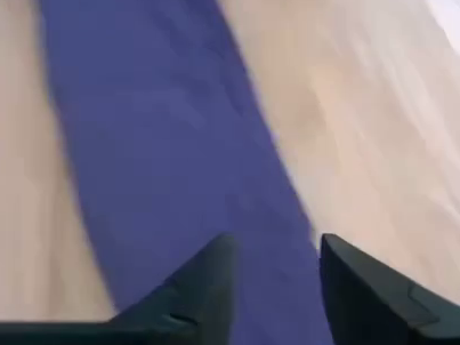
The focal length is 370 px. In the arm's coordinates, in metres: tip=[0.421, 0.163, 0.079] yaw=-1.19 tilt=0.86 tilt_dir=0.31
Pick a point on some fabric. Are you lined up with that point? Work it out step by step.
Fabric: at (180, 175)
Going straight down, the gripper lands at: (250, 301)
Gap right in the image ≈ -0.039 m
Gap up in the image ≈ 0.069 m
Image right, in the arm's axes = (cos(yaw), sin(yaw)) = (cos(-1.19), sin(-1.19)) = (0.372, -0.928)
Image up, in the arm's axes = (-sin(yaw), cos(yaw)) = (0.928, 0.372)
Move = gap right · image right + gap up · image up = -0.039 · (0.372, -0.928) + 0.069 · (0.928, 0.372) = (0.050, 0.062) m
New position = tip + move = (0.421, 0.163) + (0.050, 0.062) = (0.471, 0.225) m
Distance to move = √(0.050² + 0.062²) = 0.080 m
Lined up (within 0.02 m)? 0.080 ≥ 0.02, so no
